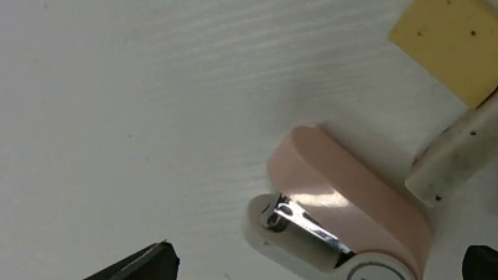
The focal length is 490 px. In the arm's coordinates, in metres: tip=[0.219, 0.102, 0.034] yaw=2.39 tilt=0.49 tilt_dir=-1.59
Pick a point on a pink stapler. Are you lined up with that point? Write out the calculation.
Pink stapler: at (340, 229)
Going straight down, the gripper lands at: (327, 237)
Error right in the image ≈ 0.004 m
Error up in the image ≈ 0.004 m
Image right, in the arm's axes = (cos(yaw), sin(yaw)) = (cos(2.39), sin(2.39)) = (-0.731, 0.683)
Image up, in the arm's axes = (-sin(yaw), cos(yaw)) = (-0.683, -0.731)
Move = error right * image right + error up * image up = 0.004 * (-0.731, 0.683) + 0.004 * (-0.683, -0.731) = (-0.006, 0.000) m
Goal = tip + move = (0.219, 0.102) + (-0.006, 0.000) = (0.213, 0.102) m
Length of the move = sqrt((-0.006)^2 + 0.000^2) = 0.006 m
Lined up (within 0.02 m)? 0.006 < 0.02, so yes
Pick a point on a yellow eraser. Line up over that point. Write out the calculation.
Yellow eraser: at (460, 35)
Going straight down, the gripper lands at: (327, 237)
Error right in the image ≈ 0.033 m
Error up in the image ≈ 0.063 m
Image right, in the arm's axes = (cos(yaw), sin(yaw)) = (cos(2.39), sin(2.39)) = (-0.731, 0.683)
Image up, in the arm's axes = (-sin(yaw), cos(yaw)) = (-0.683, -0.731)
Move = error right * image right + error up * image up = 0.033 * (-0.731, 0.683) + 0.063 * (-0.683, -0.731) = (-0.067, -0.024) m
Goal = tip + move = (0.219, 0.102) + (-0.067, -0.024) = (0.152, 0.078) m
Length of the move = sqrt((-0.067)^2 + (-0.024)^2) = 0.071 m
Lined up to begin with (within 0.02 m)? 0.071 >= 0.02, so no
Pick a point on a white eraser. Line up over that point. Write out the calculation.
White eraser: at (494, 122)
Going straight down, the gripper lands at: (327, 237)
Error right in the image ≈ 0.045 m
Error up in the image ≈ 0.043 m
Image right, in the arm's axes = (cos(yaw), sin(yaw)) = (cos(2.39), sin(2.39)) = (-0.731, 0.683)
Image up, in the arm's axes = (-sin(yaw), cos(yaw)) = (-0.683, -0.731)
Move = error right * image right + error up * image up = 0.045 * (-0.731, 0.683) + 0.043 * (-0.683, -0.731) = (-0.062, -0.001) m
Goal = tip + move = (0.219, 0.102) + (-0.062, -0.001) = (0.157, 0.101) m
Length of the move = sqrt((-0.062)^2 + (-0.001)^2) = 0.062 m
Lined up to begin with (within 0.02 m)? 0.062 >= 0.02, so no
